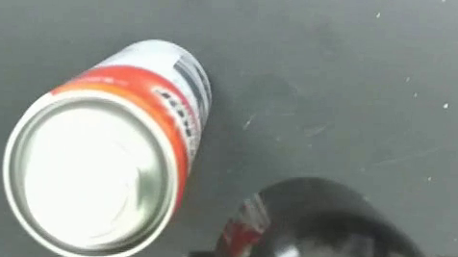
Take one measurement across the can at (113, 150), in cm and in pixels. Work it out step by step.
Actual span ≈ 4.9 cm
Edge pixels: (72, 79), (161, 232)
Span in pixels = √((161 − 72)² + (232 − 79)²) = 177 px
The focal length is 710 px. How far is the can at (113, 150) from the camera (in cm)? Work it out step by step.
Distance = focal length × actual span / span in pixels = 710 × 4.9 / 177 = 19.7 cm
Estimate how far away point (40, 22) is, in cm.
33.1
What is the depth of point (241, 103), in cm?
33.7
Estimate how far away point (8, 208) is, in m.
0.366
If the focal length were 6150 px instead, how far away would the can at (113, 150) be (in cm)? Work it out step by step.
Distance = focal length × actual span / span in pixels = 6150 × 4.9 / 177 = 170.3 cm
